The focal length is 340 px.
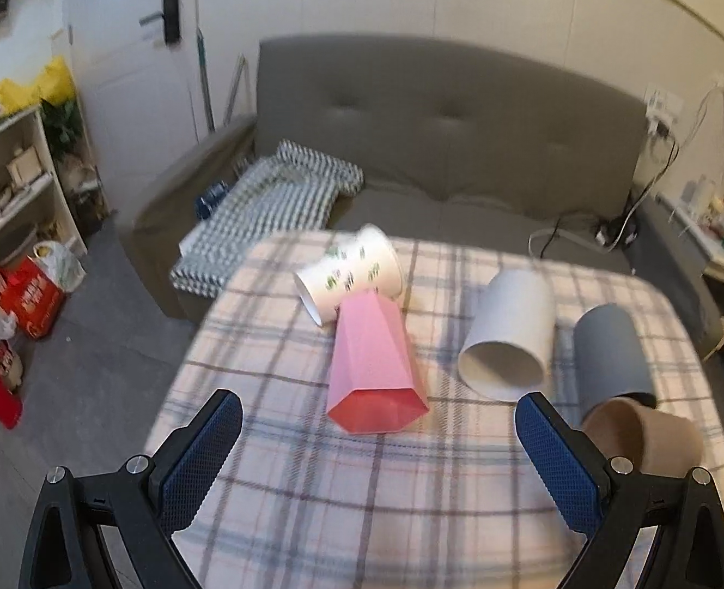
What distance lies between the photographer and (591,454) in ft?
0.215

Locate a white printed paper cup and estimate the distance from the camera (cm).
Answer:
(350, 271), 27.6 cm

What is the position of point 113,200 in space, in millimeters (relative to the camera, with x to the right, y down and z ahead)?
(-1372, -514, 1418)

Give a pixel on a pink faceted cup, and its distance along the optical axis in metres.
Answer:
(370, 361), 0.209 metres

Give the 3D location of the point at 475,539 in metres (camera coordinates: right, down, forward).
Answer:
(0.073, 0.163, 0.169)

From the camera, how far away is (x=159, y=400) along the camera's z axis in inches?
30.05

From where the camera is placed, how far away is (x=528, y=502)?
0.607 ft

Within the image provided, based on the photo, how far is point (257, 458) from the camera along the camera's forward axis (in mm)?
212

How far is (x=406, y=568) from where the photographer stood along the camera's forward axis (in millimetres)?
158

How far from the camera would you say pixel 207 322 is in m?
0.301

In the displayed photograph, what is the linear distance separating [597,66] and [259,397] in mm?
1127

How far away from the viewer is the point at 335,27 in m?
0.749

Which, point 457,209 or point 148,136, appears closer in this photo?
point 457,209

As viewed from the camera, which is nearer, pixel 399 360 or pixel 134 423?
pixel 399 360

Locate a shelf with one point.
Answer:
(14, 181)

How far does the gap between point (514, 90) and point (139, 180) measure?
159.3 cm

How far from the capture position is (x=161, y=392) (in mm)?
779

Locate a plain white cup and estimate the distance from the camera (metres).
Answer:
(511, 330), 0.216 metres

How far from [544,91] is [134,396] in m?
1.387

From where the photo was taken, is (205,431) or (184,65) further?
(184,65)

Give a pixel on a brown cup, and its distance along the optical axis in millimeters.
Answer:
(644, 435), 137 millimeters

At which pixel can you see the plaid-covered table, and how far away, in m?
(367, 497), 0.195 m

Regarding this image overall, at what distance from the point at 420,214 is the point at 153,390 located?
0.871 metres
